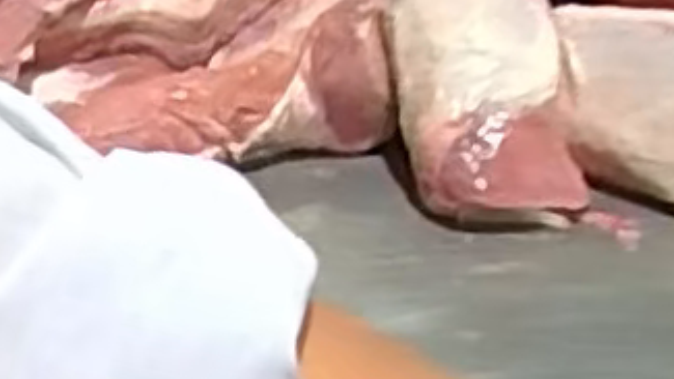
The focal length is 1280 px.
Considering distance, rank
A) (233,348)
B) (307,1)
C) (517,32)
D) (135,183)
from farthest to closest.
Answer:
(307,1), (517,32), (135,183), (233,348)

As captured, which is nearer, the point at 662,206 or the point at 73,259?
the point at 73,259

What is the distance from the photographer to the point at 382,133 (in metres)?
1.025

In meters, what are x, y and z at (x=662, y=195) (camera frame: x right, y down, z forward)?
(0.235, 0.005, 0.945)

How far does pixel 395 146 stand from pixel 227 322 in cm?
81.2

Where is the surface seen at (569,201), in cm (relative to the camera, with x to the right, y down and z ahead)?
(16.8, 1.0, 94.3)

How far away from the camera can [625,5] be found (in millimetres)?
1034

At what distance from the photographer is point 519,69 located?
958 millimetres

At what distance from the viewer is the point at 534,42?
3.268 feet

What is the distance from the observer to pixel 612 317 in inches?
33.45

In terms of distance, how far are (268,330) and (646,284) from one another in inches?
28.10

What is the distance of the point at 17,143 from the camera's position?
24.4 centimetres

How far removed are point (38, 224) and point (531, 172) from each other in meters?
0.744

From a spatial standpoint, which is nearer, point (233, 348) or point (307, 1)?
point (233, 348)

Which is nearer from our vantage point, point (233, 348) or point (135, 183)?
point (233, 348)

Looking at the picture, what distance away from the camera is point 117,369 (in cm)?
21.9

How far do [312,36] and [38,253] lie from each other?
0.800 meters

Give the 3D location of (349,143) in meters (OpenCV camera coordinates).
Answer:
(0.010, -0.037, 1.037)

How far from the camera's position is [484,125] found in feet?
3.011

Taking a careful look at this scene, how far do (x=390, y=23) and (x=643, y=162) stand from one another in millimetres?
219

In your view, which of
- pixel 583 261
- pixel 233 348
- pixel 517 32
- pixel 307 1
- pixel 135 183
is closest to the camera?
pixel 233 348

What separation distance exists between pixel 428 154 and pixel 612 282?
0.520 feet

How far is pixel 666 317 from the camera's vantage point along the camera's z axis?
0.857m
